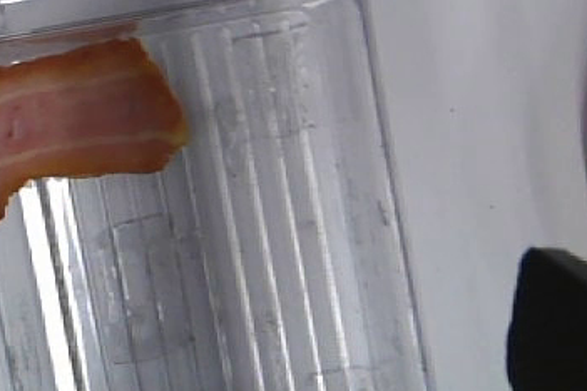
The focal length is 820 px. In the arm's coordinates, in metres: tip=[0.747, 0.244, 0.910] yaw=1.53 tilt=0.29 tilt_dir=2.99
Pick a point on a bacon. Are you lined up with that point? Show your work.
Bacon: pixel (91, 111)
Going straight down, the gripper lands at: (152, 145)
Offset right in the picture ≈ -0.023 m
Offset up in the picture ≈ 0.012 m
Picture right, in the arm's axes = (cos(yaw), sin(yaw)) = (cos(1.53), sin(1.53)) = (0.041, 0.999)
Picture up, in the arm's axes = (-sin(yaw), cos(yaw)) = (-0.999, 0.041)
Move = offset right × picture right + offset up × picture up = -0.023 × (0.041, 0.999) + 0.012 × (-0.999, 0.041) = (-0.013, -0.022) m
Target = tip + move = (0.747, 0.244) + (-0.013, -0.022) = (0.734, 0.222) m
Length of the move = √((-0.013)² + (-0.022)²) = 0.026 m
Lined up (within 0.02 m)? 0.026 ≥ 0.02, so no
